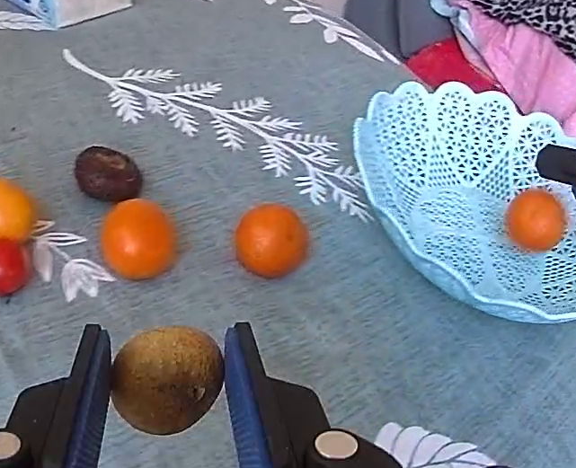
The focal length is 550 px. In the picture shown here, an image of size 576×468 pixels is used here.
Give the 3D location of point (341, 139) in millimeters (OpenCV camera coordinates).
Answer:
(43, -72, 426)

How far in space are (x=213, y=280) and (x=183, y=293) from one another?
0.02m

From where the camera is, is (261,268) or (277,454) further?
(261,268)

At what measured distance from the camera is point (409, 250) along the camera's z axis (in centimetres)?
30.6

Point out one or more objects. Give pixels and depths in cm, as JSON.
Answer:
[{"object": "pale blue lattice plastic basket", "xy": [442, 182], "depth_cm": 41.0}, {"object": "round brownish-green fruit", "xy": [167, 392], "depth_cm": 11.8}, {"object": "round orange fruit", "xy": [536, 221], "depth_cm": 31.3}]

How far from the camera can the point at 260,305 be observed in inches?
11.42

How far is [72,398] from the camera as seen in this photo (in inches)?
3.43

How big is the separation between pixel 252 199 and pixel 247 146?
5.5cm

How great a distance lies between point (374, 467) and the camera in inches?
3.07

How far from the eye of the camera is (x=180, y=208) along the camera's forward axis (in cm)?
32.5

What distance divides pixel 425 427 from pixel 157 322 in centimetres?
14.5

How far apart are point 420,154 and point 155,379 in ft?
1.08

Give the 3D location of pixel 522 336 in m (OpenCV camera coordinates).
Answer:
(0.148, 0.063, 0.319)

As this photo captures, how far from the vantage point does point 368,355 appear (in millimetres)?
283

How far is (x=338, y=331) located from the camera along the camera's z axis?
0.948 ft

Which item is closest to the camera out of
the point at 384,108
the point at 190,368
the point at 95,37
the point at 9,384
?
the point at 190,368

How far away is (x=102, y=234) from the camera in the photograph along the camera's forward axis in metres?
0.27

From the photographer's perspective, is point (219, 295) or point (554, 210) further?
point (554, 210)
